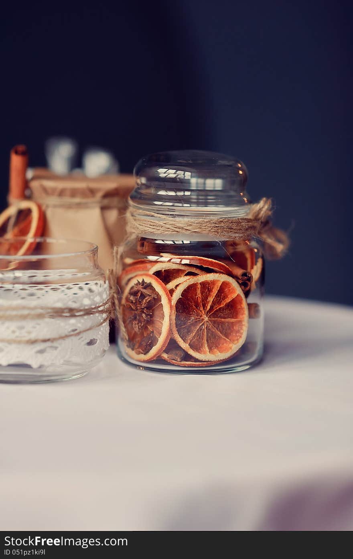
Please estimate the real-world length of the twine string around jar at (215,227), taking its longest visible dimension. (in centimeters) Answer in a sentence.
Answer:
The longest side of the twine string around jar at (215,227) is approximately 11.9 cm.
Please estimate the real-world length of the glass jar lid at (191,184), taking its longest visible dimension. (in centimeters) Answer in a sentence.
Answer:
The longest side of the glass jar lid at (191,184) is approximately 8.0 cm.
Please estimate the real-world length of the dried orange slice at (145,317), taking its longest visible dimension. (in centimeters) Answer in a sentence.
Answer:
The longest side of the dried orange slice at (145,317) is approximately 6.3 cm.
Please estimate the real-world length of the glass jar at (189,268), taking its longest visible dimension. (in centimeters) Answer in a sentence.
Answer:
The longest side of the glass jar at (189,268) is approximately 16.0 cm.
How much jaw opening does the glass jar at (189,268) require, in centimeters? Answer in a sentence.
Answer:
The true width of the glass jar at (189,268) is 10.5 cm.
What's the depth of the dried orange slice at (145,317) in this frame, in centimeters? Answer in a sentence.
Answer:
Seen from the camera, the dried orange slice at (145,317) lies at a depth of 64.6 cm.
